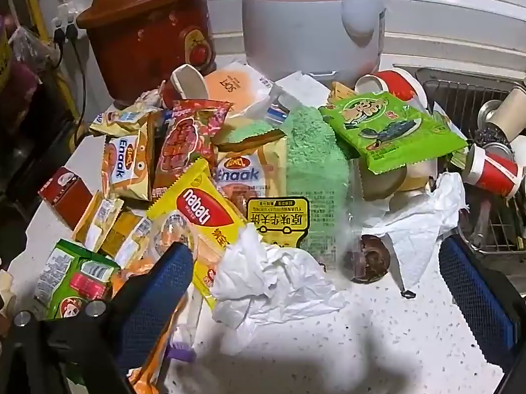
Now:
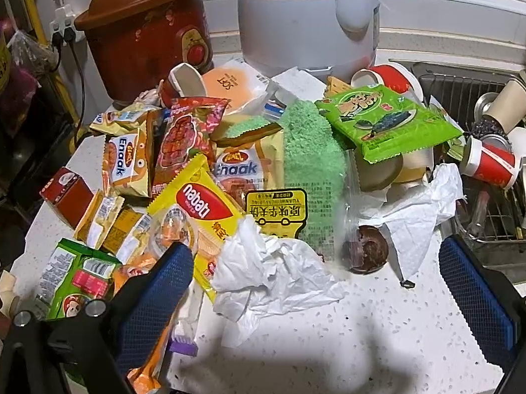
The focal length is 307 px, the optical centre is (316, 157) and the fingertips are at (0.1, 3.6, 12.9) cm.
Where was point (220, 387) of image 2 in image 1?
out of view
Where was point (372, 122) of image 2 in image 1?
[377, 130]
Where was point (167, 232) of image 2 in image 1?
[166, 238]
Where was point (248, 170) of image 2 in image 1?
[250, 177]
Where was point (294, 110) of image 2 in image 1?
[297, 116]
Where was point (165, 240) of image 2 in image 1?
[164, 246]
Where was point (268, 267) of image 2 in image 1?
[269, 277]
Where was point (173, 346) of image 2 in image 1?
[171, 352]
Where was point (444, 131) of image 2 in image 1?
[450, 142]
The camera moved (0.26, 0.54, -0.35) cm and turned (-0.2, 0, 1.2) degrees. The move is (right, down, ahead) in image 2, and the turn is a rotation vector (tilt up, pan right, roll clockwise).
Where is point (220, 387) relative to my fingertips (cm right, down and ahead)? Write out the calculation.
In image 1: out of view, so can't triangulate
Depth ≈ 17.9 cm
Right of the camera ≈ -7.4 cm
Down from the camera ≈ 17.8 cm
Offset = (right, down, depth) − fingertips = (-7.4, 17.8, 17.9) − (0.1, 3.6, 12.9) = (-7.5, 14.2, 5.0) cm
Would closing now pinch that exact spot? no
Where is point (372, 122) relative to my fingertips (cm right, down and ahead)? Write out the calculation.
In image 1: (377, 130)
Lens distortion: small
Corrected for the turn = (377, 130) rotated by (0.2, 0, -1.2) degrees = (376, 128)
Disparity in y = 128 − 122 = 6 px, too small to triangulate
Depth ≈ 25.7 cm
Right of the camera ≈ 4.8 cm
Down from the camera ≈ -3.1 cm
Offset = (right, down, depth) − fingertips = (4.8, -3.1, 25.7) − (0.1, 3.6, 12.9) = (4.7, -6.7, 12.8) cm
Would closing now pinch that exact spot? no
